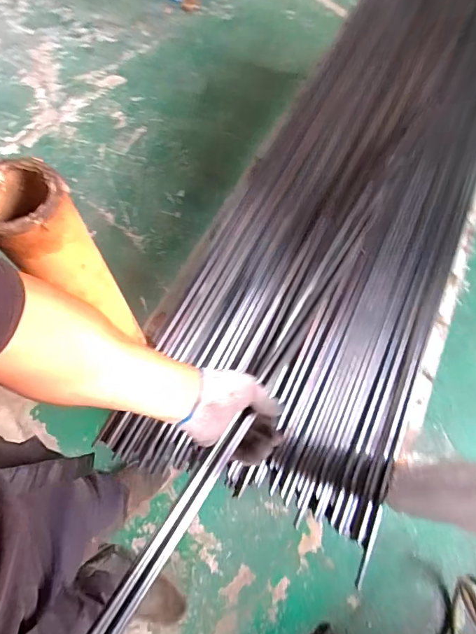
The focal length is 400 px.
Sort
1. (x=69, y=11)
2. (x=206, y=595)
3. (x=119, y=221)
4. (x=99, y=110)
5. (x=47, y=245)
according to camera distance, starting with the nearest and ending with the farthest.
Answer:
1. (x=47, y=245)
2. (x=206, y=595)
3. (x=119, y=221)
4. (x=99, y=110)
5. (x=69, y=11)

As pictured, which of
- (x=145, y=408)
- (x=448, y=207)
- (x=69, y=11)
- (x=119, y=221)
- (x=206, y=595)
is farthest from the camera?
(x=69, y=11)

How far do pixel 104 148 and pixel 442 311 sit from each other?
150.0 cm

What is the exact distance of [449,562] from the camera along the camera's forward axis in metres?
1.23

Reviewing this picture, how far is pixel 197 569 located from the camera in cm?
120.6

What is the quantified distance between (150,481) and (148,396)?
2.971ft

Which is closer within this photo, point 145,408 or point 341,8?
point 145,408

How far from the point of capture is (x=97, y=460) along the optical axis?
3.966ft

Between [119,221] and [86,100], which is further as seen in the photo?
[86,100]

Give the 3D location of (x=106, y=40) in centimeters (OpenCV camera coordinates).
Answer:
(-68.3, -143.7, 201.0)

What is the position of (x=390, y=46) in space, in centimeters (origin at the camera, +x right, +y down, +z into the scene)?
(43.6, -77.3, 110.4)

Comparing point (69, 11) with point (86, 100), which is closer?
point (86, 100)

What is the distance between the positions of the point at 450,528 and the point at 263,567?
577 mm

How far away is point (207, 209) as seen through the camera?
162.7 centimetres

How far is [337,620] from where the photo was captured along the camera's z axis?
118.3 centimetres

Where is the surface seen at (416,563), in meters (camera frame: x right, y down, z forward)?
(0.529, 0.729, 1.255)

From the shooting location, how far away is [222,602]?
1.18 metres

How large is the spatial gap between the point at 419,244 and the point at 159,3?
1879mm

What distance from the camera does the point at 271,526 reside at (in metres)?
1.26

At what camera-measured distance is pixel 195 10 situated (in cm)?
196.6

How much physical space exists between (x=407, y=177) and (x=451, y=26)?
60.0 cm

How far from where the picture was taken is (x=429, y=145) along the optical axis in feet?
3.37

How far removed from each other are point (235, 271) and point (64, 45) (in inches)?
72.71
